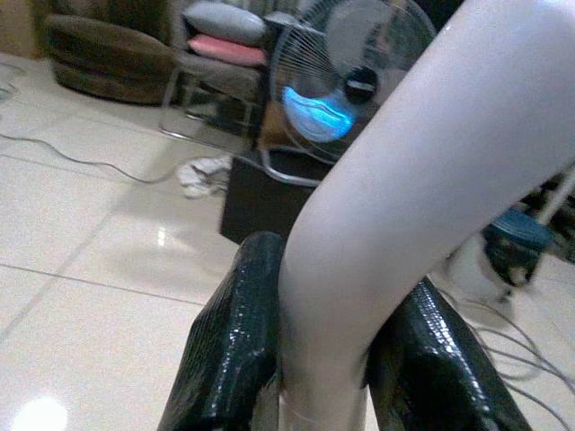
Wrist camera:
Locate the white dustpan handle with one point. (x=377, y=224)
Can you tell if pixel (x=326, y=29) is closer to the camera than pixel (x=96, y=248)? yes
